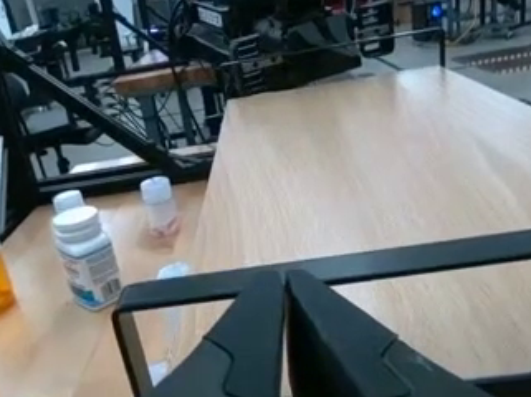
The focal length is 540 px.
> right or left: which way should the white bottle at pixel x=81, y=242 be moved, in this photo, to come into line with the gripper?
right
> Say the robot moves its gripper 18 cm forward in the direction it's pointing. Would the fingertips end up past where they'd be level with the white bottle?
no
